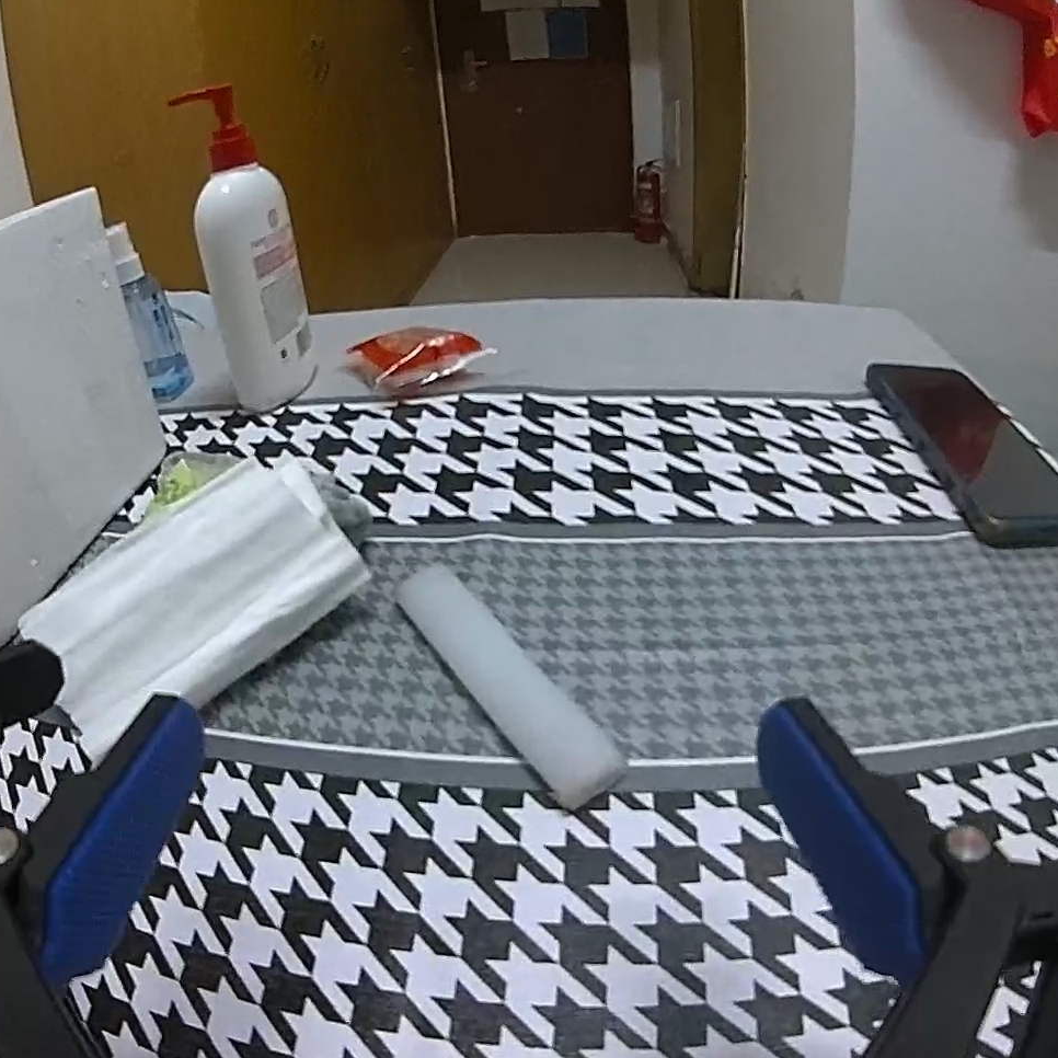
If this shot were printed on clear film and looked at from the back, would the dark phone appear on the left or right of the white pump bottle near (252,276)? left
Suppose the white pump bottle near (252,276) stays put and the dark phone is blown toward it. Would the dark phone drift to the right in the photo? no
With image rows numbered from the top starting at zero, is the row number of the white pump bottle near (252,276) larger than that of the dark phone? no
